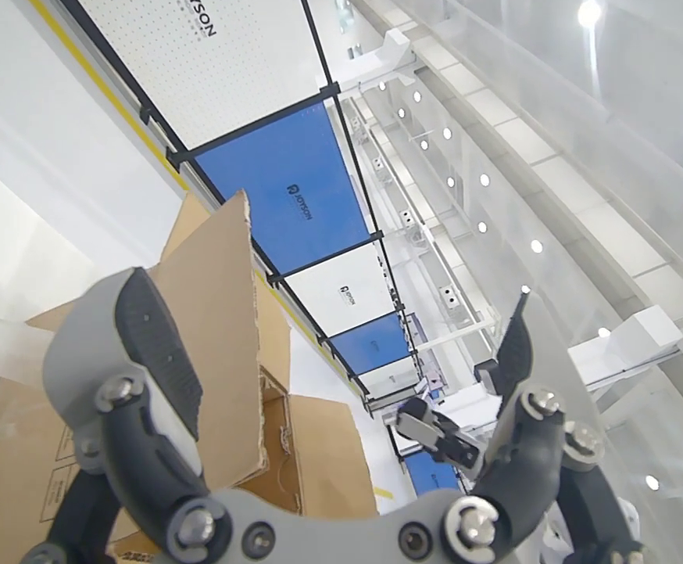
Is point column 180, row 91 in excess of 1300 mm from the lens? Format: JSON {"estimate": true}
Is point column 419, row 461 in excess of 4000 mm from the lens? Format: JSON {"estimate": true}
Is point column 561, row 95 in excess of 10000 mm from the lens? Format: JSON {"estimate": false}
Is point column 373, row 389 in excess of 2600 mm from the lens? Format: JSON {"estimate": true}
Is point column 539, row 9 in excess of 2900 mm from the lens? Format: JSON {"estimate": true}
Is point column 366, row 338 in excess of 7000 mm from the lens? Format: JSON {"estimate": false}
